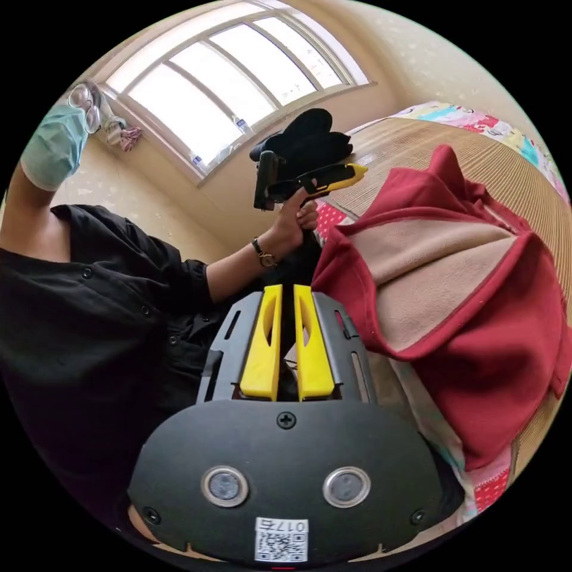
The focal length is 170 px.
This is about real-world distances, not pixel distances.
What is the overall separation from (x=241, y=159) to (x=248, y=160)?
2.34 inches

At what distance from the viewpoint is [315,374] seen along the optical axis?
64 mm

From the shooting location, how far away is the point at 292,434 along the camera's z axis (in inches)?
1.54

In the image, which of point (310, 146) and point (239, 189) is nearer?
point (310, 146)

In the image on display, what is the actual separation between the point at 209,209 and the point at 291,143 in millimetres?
1104

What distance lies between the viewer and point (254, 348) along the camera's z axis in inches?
2.94

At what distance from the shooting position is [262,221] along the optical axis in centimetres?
143.4

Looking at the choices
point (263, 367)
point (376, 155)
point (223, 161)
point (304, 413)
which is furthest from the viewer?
point (223, 161)

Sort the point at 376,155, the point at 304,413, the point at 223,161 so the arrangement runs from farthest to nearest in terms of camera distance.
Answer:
the point at 223,161 > the point at 376,155 > the point at 304,413

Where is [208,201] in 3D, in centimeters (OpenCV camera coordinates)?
(-67.1, -78.7, 124.7)

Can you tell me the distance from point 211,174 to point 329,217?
1.310 m

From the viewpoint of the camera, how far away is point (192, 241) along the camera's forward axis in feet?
3.748

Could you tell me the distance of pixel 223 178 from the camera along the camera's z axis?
115.8cm

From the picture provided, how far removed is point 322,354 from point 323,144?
69.7 centimetres

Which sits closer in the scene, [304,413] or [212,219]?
[304,413]

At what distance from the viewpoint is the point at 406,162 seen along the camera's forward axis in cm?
31.7

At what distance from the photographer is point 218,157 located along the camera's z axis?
1106 mm

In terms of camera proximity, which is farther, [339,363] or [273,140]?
[273,140]

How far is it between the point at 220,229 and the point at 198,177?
1.691 feet

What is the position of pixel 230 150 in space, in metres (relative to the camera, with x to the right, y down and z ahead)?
(-0.465, -1.209, 1.088)

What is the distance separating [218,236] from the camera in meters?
1.459

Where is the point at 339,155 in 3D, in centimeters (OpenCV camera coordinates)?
(21.3, -52.1, 49.7)

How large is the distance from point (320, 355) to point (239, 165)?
1.538 m
